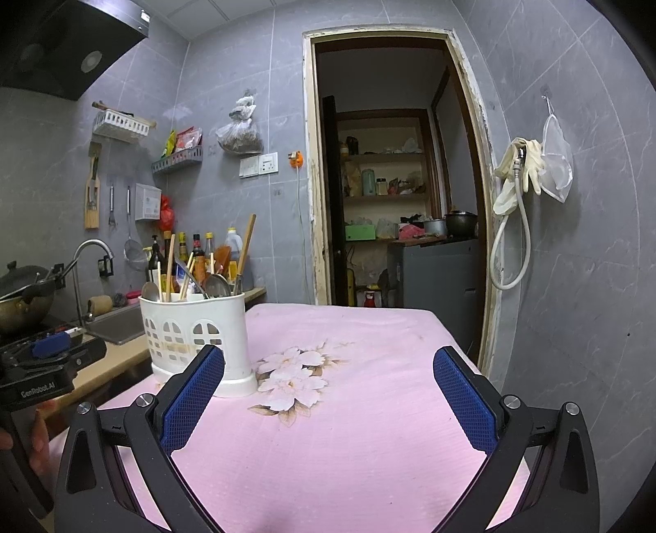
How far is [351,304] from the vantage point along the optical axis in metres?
1.977

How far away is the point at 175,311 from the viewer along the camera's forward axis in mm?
269

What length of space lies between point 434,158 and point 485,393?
2.261 meters

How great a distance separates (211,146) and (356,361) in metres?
1.094

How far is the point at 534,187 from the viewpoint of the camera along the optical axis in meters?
0.529

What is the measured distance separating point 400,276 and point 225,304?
118.7 centimetres

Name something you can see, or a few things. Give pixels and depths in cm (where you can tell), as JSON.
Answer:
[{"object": "caddy", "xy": [193, 334], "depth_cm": 27.0}, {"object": "open doorway", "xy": [394, 197], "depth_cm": 205.2}, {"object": "grey tiled wall", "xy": [574, 267]}]

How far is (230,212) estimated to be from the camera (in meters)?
0.993

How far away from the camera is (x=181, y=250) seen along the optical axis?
956 millimetres

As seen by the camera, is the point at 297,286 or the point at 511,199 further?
the point at 297,286

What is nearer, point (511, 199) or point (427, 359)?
point (427, 359)

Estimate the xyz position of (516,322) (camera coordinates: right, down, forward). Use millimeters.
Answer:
(804, 203, 822)

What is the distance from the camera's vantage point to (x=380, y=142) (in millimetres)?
2069

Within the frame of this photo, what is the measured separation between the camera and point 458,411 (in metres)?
0.076

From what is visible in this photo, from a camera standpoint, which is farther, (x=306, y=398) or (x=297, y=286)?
(x=297, y=286)

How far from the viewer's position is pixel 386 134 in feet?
6.712

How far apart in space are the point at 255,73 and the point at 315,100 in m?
0.356

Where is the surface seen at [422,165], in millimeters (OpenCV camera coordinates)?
(880, -985, 2027)
